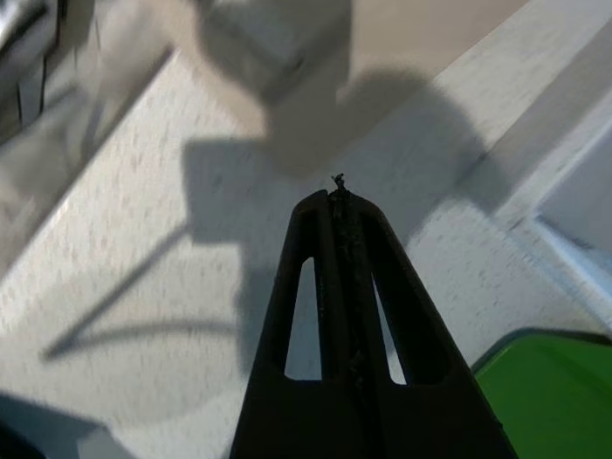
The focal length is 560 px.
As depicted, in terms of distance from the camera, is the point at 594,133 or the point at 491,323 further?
the point at 491,323

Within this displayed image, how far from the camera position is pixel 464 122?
318mm

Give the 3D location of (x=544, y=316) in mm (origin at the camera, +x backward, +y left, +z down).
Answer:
(-401, -166, 61)

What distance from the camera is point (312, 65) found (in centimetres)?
28.4

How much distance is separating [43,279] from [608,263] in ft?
0.921

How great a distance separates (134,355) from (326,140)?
0.171 metres

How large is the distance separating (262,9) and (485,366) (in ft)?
0.909

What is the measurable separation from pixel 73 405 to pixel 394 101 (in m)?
0.261

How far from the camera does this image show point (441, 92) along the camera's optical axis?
307mm

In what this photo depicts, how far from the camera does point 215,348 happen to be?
34.5cm

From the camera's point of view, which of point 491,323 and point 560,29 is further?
point 491,323

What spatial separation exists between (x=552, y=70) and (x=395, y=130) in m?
0.093

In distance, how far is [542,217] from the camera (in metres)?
0.295

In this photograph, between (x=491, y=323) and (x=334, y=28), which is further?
(x=491, y=323)

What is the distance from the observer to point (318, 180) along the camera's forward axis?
0.311 metres

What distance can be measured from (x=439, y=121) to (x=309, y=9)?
0.096 metres

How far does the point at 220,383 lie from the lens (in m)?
0.358

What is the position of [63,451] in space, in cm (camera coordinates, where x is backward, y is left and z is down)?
(-35.1, 15.6, 14.2)

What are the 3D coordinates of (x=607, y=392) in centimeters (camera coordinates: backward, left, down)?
(-44.8, -23.5, 12.8)

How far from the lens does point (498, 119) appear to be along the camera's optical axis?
32.2cm

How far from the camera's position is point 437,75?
30.2 cm
